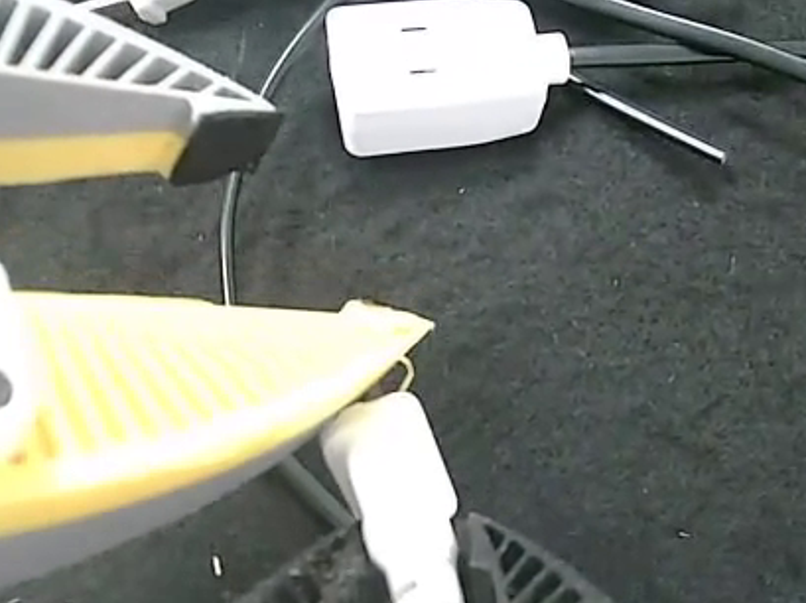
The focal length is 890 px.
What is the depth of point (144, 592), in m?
0.187
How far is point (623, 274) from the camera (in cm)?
21.6
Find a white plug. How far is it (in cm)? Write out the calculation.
Location: (442, 71)
Endpoints: (333, 83), (568, 60)
Apparent size = sqrt((568 - 333)^2 + (83 - 60)^2) = 236 px
Physical size ≈ 5.6 cm
Distance = focal length * physical size / apparent size = 890 * 5.6 / 236 = 21.1 cm
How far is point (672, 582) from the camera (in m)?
0.193
